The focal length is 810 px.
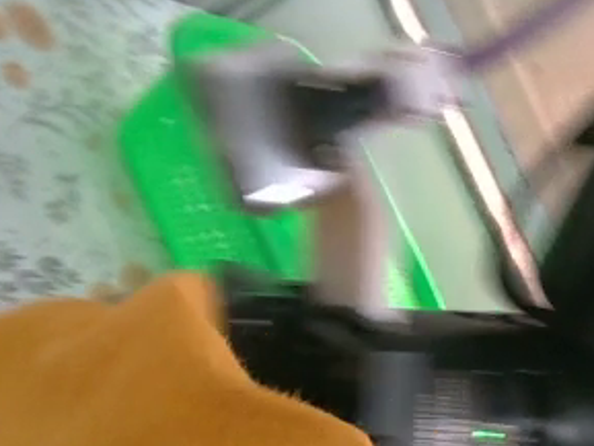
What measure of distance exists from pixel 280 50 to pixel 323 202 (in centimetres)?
3.7

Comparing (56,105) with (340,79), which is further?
(56,105)

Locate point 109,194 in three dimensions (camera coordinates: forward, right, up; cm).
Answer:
(58.9, -12.9, 1.9)

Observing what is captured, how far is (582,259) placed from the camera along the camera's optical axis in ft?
0.659

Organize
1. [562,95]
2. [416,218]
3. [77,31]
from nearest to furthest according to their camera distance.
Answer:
[77,31] → [562,95] → [416,218]

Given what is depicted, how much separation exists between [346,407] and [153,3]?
646mm

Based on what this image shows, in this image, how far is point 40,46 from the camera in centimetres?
59.9

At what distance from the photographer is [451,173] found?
871 mm

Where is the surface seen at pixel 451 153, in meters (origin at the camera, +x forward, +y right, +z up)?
(0.870, 0.168, 0.075)

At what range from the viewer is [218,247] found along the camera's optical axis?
57.2cm

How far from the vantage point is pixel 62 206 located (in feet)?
1.781

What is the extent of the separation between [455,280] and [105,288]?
450 mm

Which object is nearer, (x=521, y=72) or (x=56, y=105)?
(x=56, y=105)

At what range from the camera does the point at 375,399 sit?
0.170m

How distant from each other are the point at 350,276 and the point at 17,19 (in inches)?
18.40

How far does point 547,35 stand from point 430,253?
10.25 inches

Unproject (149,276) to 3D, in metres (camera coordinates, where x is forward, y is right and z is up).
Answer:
(0.582, -0.102, -0.038)

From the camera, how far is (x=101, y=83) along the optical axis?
25.20 inches

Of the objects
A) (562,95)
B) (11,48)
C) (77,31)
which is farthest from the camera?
(562,95)

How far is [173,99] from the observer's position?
568 millimetres

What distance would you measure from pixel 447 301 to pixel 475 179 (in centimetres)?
13.8

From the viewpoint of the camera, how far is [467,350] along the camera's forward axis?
8.17 inches
